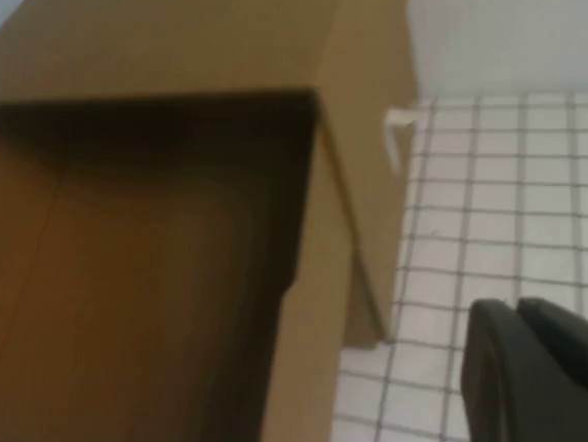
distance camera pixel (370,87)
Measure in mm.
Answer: about 485 mm
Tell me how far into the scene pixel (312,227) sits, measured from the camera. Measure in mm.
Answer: about 353 mm
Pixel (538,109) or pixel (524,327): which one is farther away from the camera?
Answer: pixel (538,109)
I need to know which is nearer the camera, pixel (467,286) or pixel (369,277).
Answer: pixel (369,277)
